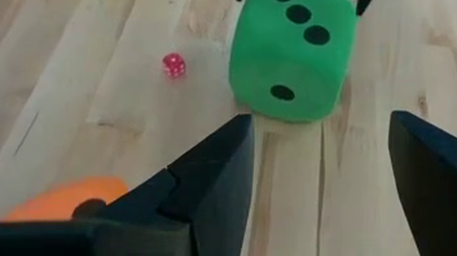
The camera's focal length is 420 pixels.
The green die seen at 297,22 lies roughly 7 in from the fingertips.
